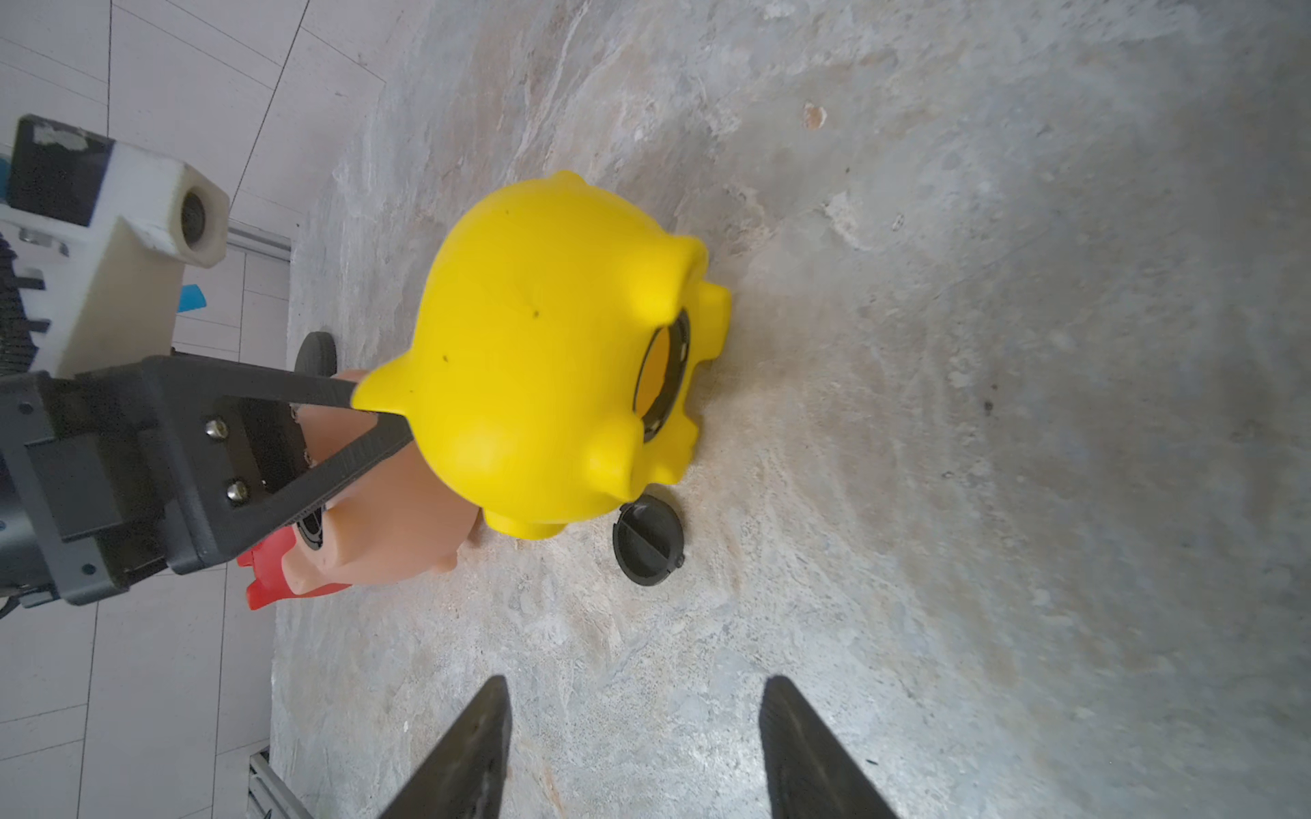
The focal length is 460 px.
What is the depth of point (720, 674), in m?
0.18
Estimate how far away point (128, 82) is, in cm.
49.9
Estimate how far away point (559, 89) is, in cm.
28.3
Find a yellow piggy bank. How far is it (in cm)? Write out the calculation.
Location: (571, 311)
Edges: (477, 503), (648, 216)
Size in pixels = sqrt((648 - 477)**2 + (503 - 216)**2) = 334 px
Physical size ~ 9.3 cm
Depth = focal length * physical size / size in pixels = 460 * 9.3 / 334 = 12.8 cm
